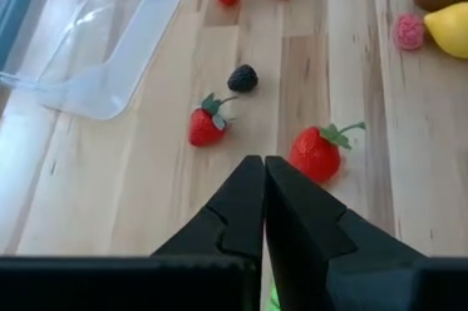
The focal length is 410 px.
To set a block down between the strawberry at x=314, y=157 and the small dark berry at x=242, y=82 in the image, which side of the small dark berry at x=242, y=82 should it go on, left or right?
right

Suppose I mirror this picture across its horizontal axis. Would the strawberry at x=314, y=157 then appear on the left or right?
right

